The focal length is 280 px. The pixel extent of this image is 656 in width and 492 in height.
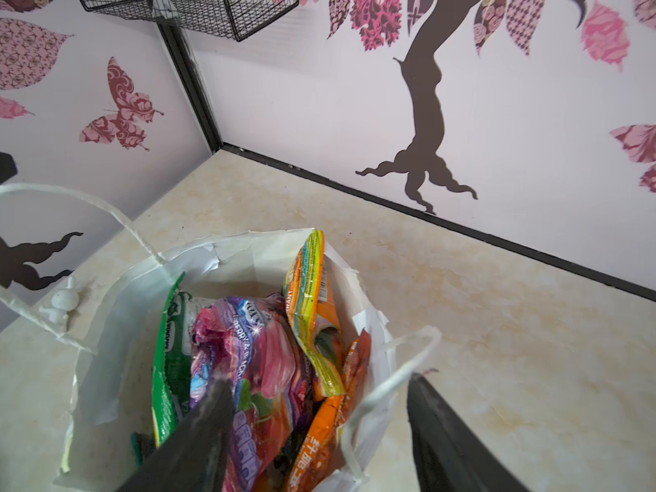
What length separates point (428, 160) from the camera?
1.764 ft

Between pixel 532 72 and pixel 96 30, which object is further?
pixel 96 30

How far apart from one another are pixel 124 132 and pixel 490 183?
78.4cm

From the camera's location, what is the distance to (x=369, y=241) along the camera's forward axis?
553 millimetres

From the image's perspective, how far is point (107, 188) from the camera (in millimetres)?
621

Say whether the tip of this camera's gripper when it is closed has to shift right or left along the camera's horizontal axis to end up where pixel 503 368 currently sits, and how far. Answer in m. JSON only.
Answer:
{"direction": "right", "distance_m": 0.252}

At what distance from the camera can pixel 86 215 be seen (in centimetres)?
60.4

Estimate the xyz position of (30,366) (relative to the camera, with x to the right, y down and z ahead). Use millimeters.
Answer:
(-498, 188, 450)

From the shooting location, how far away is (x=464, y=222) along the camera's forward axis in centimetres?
58.5

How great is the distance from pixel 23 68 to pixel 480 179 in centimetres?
82.4

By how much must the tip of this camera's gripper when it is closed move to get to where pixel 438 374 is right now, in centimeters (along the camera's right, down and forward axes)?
(16.0, 12.4, 31.1)

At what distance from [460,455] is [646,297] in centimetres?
61.3

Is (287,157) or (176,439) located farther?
(287,157)

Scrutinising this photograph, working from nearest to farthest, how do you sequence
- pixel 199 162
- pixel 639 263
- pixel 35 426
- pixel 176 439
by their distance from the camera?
pixel 176 439 < pixel 35 426 < pixel 639 263 < pixel 199 162

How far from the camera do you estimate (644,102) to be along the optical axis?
0.350m

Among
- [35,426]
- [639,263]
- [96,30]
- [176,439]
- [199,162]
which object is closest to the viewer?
[176,439]

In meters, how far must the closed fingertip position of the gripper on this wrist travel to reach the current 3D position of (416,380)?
0.033

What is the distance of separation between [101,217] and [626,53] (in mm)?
950

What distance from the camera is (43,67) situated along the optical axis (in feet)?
1.529

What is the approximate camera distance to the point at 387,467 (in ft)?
1.152

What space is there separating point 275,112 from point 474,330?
0.583 metres

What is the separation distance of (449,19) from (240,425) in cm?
49.9

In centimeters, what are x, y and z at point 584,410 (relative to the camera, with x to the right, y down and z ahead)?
(32.9, 19.7, 37.2)

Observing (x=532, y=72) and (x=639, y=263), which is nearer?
(x=532, y=72)

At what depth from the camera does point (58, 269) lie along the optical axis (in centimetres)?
59.4

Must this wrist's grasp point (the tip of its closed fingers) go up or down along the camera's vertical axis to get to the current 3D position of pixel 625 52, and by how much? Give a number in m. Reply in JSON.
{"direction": "up", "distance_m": 0.260}

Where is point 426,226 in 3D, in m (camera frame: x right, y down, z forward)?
(0.198, -0.039, 0.566)
